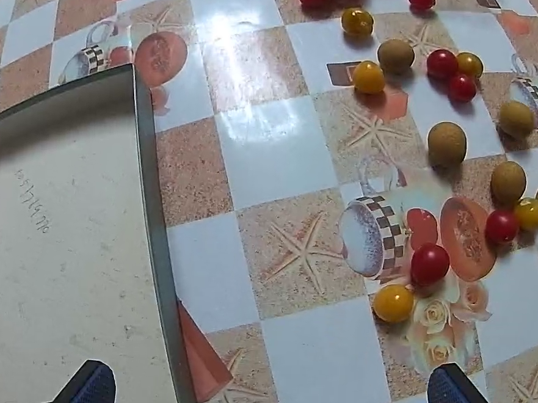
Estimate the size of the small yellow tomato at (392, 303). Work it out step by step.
True size ≈ 2.1 cm
Edges: (388, 322), (398, 284)
Apparent size = √((398 - 388)² + (322 - 284)²) = 39 px
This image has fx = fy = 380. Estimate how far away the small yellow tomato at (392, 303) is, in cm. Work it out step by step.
Depth = focal length · true size / apparent size = 380 · 2.1 / 39 = 20.5 cm
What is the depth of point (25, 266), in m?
0.22
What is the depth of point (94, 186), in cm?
22.6
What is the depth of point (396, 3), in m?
0.24
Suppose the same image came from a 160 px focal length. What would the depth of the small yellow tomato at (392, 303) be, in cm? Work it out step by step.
Depth = focal length · true size / apparent size = 160 · 2.1 / 39 = 8.6 cm
